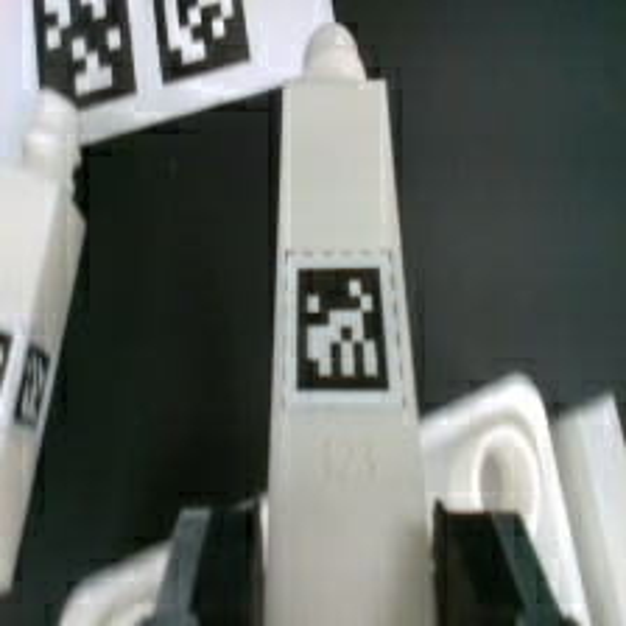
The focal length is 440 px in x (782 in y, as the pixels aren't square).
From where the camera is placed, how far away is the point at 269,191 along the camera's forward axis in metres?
0.24

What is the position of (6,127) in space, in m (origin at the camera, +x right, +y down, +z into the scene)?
(-0.158, -0.052, 0.225)

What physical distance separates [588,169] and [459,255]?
0.09m

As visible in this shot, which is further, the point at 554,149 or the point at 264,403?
the point at 554,149

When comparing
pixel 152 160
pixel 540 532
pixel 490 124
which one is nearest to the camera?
pixel 540 532

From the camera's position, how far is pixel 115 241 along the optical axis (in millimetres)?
223

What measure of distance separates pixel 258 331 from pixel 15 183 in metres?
0.11

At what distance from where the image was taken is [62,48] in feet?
0.77

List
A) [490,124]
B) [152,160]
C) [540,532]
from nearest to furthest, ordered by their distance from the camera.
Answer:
[540,532] → [152,160] → [490,124]

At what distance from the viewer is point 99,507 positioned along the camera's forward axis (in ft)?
0.67

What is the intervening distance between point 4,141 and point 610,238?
1.084ft

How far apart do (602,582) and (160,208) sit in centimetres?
23.6

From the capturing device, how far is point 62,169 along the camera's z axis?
204mm

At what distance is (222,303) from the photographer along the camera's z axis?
0.735ft

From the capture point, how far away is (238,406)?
0.22 m

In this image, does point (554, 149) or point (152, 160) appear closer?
point (152, 160)

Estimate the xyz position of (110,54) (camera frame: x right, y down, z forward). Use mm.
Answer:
(-110, -76, 237)

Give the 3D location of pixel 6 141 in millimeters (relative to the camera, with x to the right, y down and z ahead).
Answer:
(-157, -48, 223)

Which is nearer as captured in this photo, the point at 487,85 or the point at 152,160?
the point at 152,160

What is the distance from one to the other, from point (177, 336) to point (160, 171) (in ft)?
0.17

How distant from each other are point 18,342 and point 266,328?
107 millimetres

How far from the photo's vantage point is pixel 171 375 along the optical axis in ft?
0.71

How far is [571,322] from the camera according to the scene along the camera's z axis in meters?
0.24
